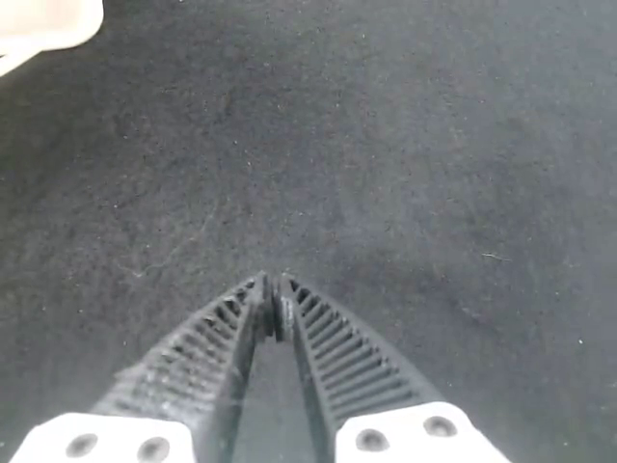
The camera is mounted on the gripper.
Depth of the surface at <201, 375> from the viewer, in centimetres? Roughly 9.3 cm.
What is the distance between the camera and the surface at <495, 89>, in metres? I'd say 0.212 m.
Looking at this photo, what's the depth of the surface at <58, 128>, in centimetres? Looks like 19.0 cm.
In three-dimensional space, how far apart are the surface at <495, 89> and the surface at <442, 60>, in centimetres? Looks like 2.9 cm.
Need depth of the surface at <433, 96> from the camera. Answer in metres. I'd say 0.209 m.
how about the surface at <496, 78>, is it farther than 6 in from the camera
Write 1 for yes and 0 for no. 1
